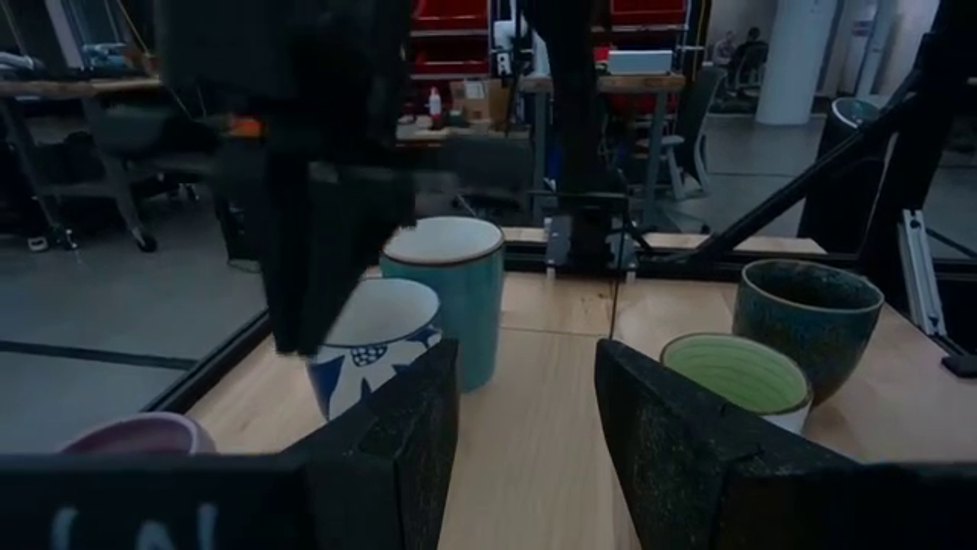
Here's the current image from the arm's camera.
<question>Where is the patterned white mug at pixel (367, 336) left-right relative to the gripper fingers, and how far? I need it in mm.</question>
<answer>80 mm to the left</answer>
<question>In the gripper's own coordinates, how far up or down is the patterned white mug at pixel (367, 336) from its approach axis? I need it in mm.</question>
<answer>69 mm down</answer>
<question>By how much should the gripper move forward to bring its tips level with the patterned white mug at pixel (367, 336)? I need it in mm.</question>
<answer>151 mm</answer>
